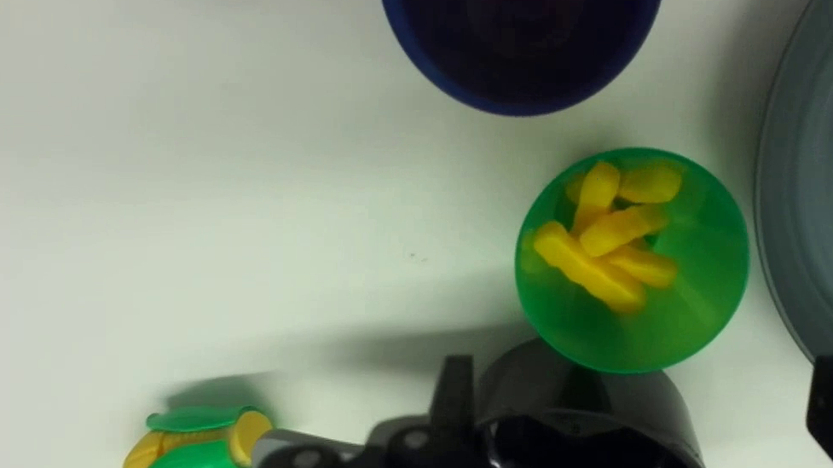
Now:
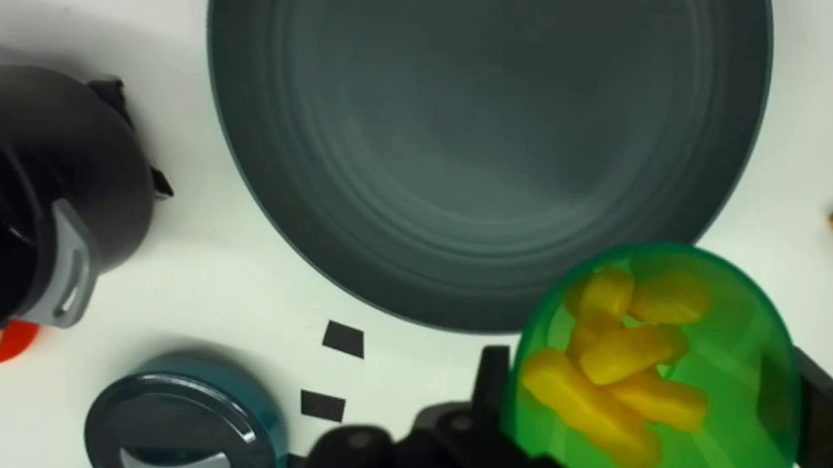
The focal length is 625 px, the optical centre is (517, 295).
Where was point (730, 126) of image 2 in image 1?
out of view
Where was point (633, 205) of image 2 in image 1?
out of view
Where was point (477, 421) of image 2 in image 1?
on the gripper
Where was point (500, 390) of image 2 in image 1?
on the gripper
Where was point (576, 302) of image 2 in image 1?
moved
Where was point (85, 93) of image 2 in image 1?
hidden
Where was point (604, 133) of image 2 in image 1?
out of view
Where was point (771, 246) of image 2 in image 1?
out of view
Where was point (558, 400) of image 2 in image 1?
moved
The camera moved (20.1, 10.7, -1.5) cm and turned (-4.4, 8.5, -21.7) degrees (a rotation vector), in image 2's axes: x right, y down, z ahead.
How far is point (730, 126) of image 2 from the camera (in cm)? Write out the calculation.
Match in image 1: out of view, so can't triangulate
Estimated depth ≈ 29.2 cm
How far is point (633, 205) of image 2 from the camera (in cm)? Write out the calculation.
Match in image 1: out of view, so can't triangulate
Estimated depth ≈ 31.9 cm
